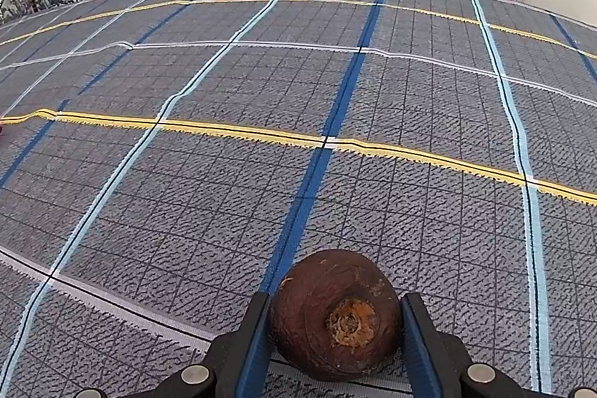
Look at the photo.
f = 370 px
1. Let's figure out how wide the rough round brown fruit @ (334, 313) is. Measure in cm.
3.9 centimetres
2. How far is the rough round brown fruit @ (334, 313) from me, looking through this camera? Measure in cm.
10.1 centimetres
